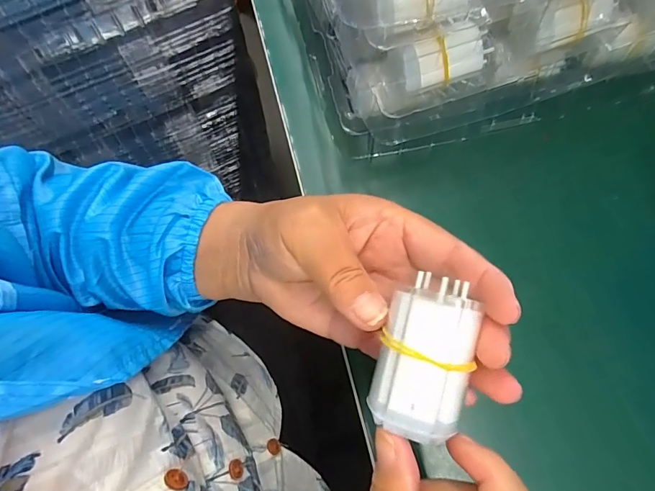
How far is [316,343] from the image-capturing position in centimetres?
46.9

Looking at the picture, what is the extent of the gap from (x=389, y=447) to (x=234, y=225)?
152 mm

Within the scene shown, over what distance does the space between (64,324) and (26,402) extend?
6.3 cm

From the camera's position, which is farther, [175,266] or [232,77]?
[232,77]

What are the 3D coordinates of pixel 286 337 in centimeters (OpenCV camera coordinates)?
(-4.5, 10.1, 46.5)

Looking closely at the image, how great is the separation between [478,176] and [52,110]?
0.525 m

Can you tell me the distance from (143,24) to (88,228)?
35.4cm

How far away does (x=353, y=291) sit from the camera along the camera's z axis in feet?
0.626

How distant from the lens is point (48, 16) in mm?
442

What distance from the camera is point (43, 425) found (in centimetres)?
19.2

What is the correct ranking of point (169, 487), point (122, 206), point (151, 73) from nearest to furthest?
point (169, 487) → point (122, 206) → point (151, 73)

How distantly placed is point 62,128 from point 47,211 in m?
0.376

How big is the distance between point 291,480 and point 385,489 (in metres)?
0.207

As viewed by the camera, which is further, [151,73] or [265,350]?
[151,73]

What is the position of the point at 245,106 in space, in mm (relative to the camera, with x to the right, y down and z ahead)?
(-136, -231, 705)

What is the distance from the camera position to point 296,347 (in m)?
0.469

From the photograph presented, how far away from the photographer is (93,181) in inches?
11.38

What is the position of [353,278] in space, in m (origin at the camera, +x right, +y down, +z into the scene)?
(0.012, 0.015, 0.192)

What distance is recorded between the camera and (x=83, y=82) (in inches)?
20.63

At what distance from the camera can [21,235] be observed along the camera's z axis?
265 mm

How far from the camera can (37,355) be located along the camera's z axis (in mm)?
205

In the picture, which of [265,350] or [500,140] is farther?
[265,350]

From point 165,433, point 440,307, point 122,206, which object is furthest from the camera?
point 122,206
